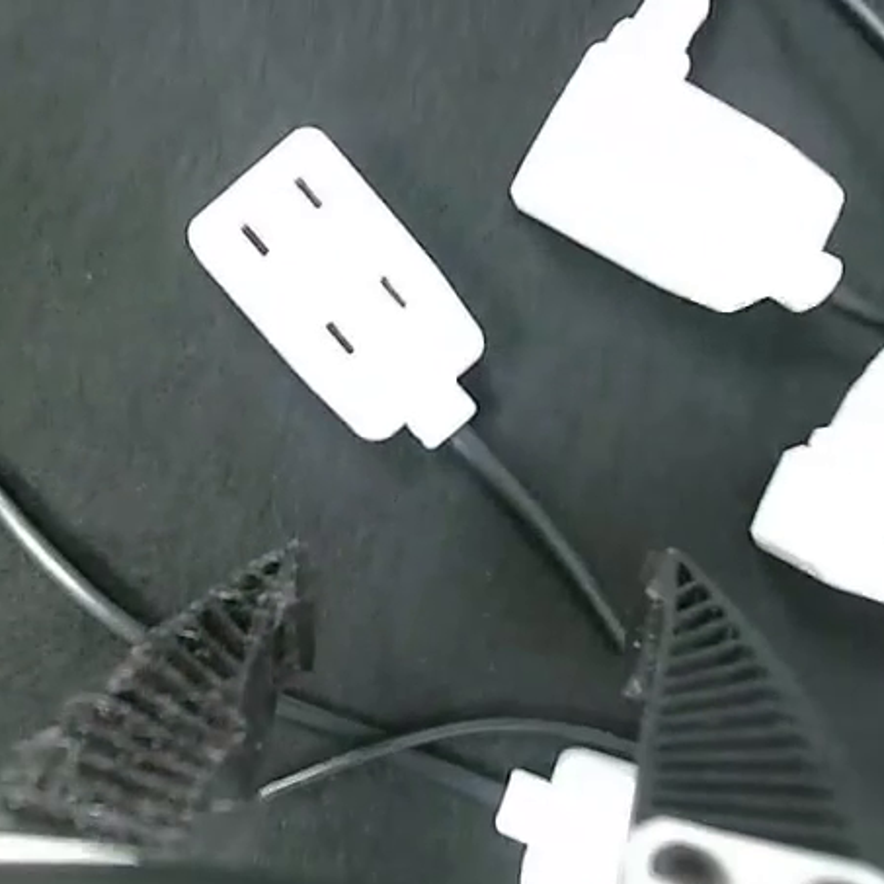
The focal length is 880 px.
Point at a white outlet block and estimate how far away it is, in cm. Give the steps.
Pixel: (338, 283)
Opposite edges: (243, 176), (460, 426)
Apparent size = sqrt((460 - 243)^2 + (426 - 176)^2) = 331 px
Real size ≈ 5.6 cm
Depth = focal length * real size / apparent size = 880 * 5.6 / 331 = 14.9 cm
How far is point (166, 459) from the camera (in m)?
0.158
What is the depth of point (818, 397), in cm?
16.4
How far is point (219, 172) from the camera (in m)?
0.153
